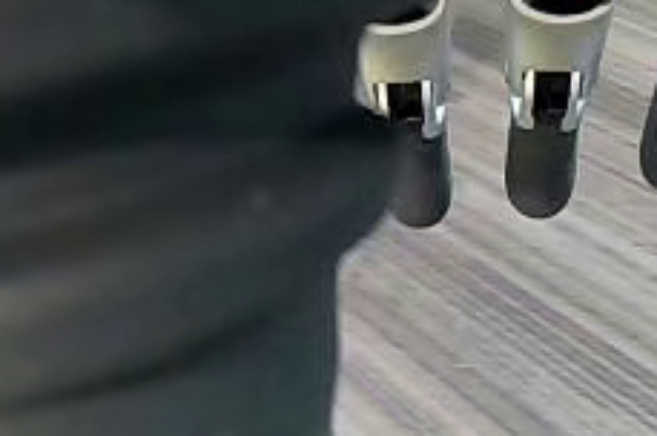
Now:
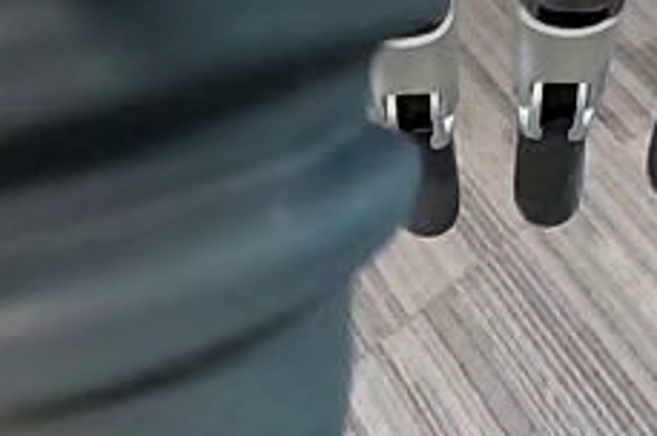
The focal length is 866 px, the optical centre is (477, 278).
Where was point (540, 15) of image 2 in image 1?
on the gripper
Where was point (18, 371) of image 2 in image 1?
on the gripper
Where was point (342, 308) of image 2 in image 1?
on the gripper
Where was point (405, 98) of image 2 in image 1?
on the gripper
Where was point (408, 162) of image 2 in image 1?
on the gripper
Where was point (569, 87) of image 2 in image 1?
on the gripper
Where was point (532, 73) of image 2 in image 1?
on the gripper
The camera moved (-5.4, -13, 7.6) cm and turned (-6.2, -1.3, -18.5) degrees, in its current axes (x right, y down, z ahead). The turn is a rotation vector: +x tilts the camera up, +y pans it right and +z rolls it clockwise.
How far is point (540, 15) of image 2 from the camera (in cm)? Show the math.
Match in image 1: it moves with the camera, so can't triangulate
Estimated depth: about 13.4 cm
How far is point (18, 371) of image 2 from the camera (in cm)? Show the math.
Match in image 1: it moves with the camera, so can't triangulate
Estimated depth: about 4.7 cm
